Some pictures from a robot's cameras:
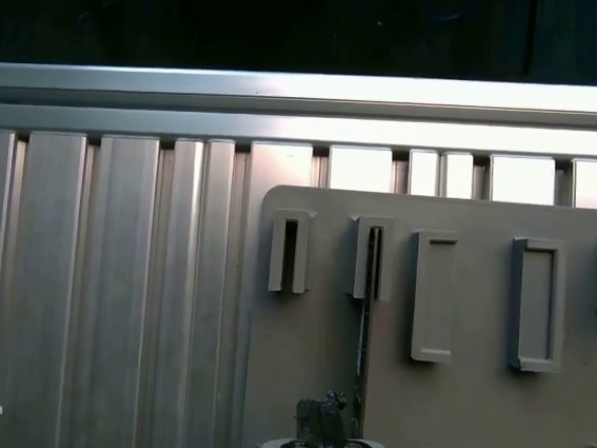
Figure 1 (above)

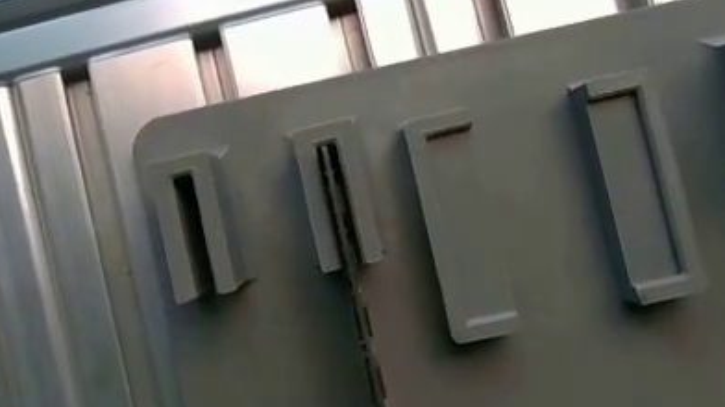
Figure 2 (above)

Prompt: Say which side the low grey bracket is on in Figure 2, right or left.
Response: right

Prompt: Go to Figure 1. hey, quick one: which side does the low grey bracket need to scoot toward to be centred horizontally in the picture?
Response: left

